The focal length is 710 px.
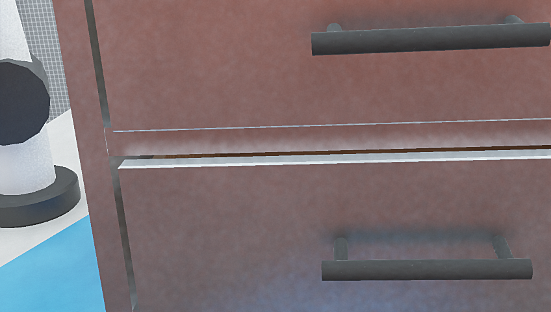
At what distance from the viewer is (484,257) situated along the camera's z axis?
15.85 inches

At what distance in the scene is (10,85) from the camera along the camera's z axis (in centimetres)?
85.5

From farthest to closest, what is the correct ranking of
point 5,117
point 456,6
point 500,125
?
1. point 5,117
2. point 500,125
3. point 456,6

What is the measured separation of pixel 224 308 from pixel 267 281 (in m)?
0.033

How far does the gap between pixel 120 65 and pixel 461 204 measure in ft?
0.656

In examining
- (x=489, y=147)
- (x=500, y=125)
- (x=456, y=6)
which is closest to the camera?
(x=456, y=6)

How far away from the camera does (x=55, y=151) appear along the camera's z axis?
3.845 feet

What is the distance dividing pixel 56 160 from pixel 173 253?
76.6 centimetres

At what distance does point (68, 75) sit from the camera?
39.7 centimetres

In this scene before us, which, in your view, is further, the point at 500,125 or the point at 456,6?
the point at 500,125

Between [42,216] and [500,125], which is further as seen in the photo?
[42,216]

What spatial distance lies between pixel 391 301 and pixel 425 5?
173 mm

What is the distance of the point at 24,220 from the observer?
902 mm

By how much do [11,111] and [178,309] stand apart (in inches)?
20.69

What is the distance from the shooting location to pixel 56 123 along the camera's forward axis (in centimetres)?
131.2

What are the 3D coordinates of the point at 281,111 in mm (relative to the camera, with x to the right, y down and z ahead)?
(3, -24, 382)

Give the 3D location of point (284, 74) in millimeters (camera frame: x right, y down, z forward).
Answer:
(5, -43, 374)

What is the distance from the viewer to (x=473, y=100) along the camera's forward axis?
37.0 cm

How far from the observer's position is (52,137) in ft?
4.066

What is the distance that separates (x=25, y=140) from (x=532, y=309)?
0.665m

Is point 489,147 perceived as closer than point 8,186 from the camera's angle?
Yes

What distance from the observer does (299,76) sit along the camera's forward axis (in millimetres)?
374

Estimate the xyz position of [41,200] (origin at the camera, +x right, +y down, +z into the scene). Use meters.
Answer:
(-0.298, 0.057, 0.904)
